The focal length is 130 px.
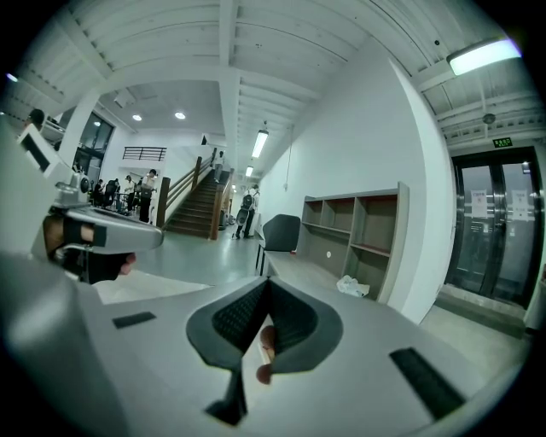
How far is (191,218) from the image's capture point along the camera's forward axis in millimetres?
3163

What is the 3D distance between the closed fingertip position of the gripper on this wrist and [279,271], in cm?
78.3

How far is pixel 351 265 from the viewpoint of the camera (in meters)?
0.673

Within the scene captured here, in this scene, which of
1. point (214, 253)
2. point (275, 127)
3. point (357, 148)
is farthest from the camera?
point (275, 127)

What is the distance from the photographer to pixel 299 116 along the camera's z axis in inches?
74.58

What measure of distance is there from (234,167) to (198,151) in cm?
155.6

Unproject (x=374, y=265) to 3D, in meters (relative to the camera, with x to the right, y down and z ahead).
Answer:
(0.580, 0.276, 0.582)

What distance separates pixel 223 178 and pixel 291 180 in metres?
3.674

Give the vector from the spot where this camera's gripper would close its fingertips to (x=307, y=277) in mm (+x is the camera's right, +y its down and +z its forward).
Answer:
(240, 350, 666)

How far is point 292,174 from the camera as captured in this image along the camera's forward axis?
2021 mm

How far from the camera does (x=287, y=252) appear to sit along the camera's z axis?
1.303m

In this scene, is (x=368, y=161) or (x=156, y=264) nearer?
(x=368, y=161)

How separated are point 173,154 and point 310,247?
395.1 centimetres

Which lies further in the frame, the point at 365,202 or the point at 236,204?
the point at 236,204

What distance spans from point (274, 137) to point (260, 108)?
3.027ft

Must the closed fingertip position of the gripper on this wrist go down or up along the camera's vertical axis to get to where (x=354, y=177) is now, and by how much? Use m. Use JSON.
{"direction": "up", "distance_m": 0.335}

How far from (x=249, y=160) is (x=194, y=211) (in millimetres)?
2451

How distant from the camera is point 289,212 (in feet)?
6.381

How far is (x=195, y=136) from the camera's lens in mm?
4794

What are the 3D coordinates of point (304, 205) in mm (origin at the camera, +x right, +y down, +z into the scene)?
(330, -106, 1244)

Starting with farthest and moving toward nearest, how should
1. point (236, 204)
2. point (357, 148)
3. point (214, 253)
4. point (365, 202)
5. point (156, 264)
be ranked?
1. point (236, 204)
2. point (214, 253)
3. point (156, 264)
4. point (357, 148)
5. point (365, 202)

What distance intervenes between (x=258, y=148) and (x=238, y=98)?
1.175 meters

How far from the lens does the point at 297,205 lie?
1.720 metres

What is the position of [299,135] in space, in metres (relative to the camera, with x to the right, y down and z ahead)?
(0.446, -1.314, 1.869)

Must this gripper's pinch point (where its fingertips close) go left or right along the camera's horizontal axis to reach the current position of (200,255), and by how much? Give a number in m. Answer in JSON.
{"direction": "left", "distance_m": 1.110}

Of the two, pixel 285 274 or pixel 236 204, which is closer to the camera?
pixel 285 274

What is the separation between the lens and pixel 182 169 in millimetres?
3357
